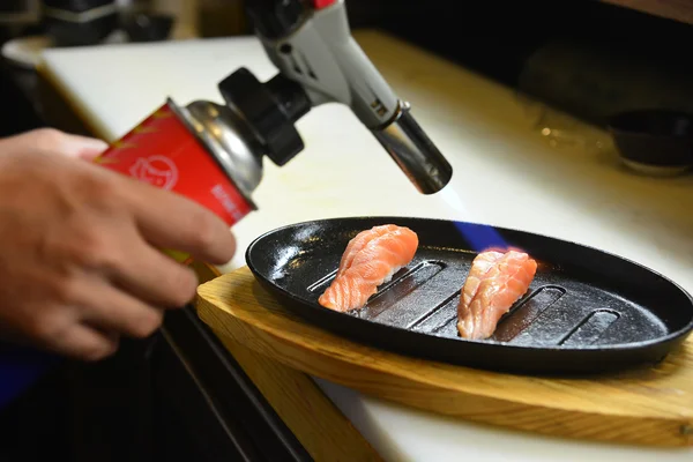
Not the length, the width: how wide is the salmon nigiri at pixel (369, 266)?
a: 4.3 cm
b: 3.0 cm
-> b
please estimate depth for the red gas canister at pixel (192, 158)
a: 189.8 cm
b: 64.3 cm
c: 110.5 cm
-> b
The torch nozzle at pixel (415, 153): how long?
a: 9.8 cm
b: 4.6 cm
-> b
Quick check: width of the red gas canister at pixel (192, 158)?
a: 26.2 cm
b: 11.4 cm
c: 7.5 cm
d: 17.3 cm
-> c
